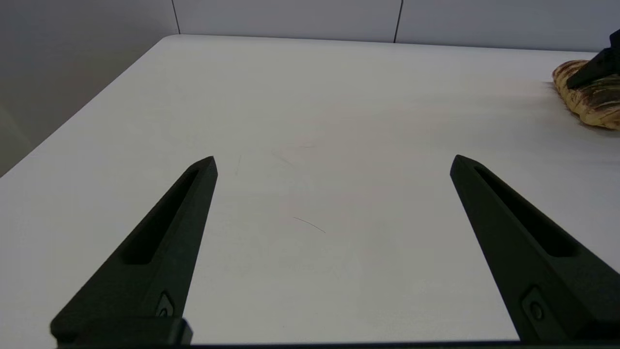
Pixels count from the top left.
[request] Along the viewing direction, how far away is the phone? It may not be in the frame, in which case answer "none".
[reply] none
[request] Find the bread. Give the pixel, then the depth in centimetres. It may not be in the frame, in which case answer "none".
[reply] (588,97), 37.6 centimetres
